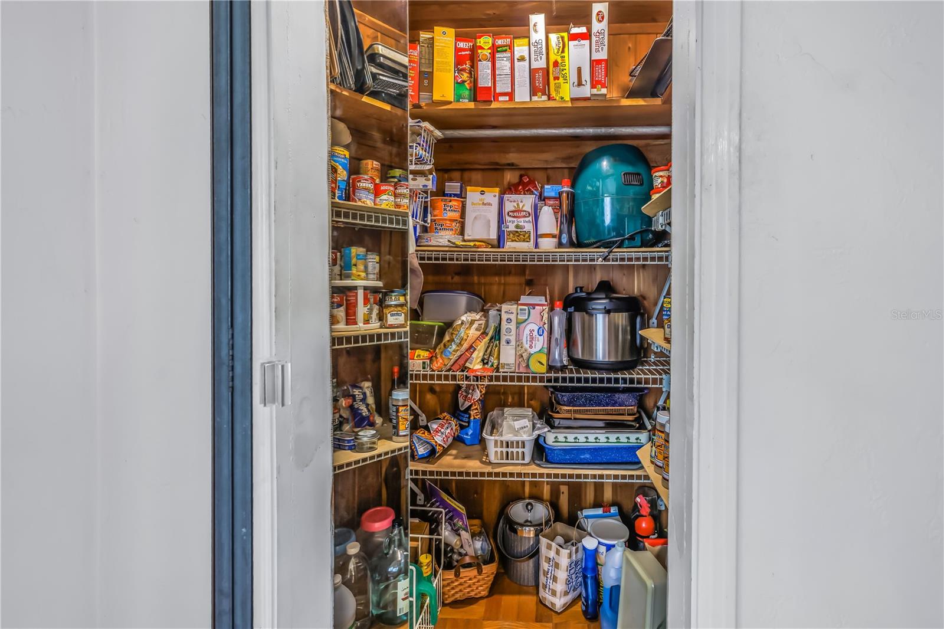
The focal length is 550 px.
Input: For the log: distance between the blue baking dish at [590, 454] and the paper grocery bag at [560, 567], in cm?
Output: Best guess: 39.3 centimeters.
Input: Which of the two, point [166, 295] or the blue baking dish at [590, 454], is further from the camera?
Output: Farther: the blue baking dish at [590, 454]
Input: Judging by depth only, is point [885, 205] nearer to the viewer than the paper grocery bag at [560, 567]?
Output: Yes
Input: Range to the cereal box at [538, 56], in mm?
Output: Approximately 1853 millimeters.
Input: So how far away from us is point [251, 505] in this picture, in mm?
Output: Maybe 1011 millimeters.
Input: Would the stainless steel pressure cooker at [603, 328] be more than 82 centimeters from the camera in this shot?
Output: Yes
